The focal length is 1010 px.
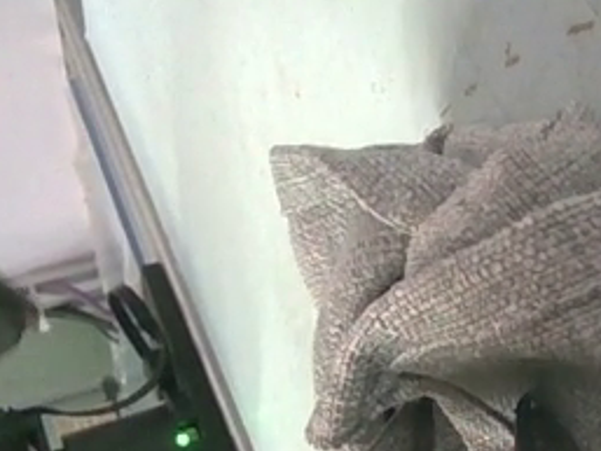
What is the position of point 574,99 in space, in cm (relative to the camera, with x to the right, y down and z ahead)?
(3.6, -1.7, 13.1)

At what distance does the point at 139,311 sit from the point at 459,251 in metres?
0.406

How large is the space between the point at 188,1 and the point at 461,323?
0.771 ft

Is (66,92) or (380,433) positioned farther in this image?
(66,92)

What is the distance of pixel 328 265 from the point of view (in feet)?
0.463

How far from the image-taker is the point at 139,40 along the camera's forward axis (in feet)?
1.383

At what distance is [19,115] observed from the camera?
71.4 cm

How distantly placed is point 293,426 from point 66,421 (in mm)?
186

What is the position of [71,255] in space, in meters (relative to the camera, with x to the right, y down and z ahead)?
(-0.175, 0.026, 0.835)

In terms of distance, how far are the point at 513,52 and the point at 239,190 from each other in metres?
0.190

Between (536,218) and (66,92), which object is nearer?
(536,218)

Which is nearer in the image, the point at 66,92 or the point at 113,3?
the point at 113,3

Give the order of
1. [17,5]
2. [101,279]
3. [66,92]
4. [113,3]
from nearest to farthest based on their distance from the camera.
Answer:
1. [113,3]
2. [17,5]
3. [66,92]
4. [101,279]

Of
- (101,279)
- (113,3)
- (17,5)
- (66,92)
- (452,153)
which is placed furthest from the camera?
(101,279)

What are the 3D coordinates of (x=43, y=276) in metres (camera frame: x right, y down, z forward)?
(-0.197, 0.042, 0.838)

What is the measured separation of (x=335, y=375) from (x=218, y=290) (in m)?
0.279

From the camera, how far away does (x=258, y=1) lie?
25.8 cm

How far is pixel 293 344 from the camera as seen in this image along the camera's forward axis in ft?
1.025

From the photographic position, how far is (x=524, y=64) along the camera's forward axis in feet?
0.464

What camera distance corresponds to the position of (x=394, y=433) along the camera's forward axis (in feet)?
0.405

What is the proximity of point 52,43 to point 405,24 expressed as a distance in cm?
53.5

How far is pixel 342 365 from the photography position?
128 mm

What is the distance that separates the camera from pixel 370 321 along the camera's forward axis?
124 mm
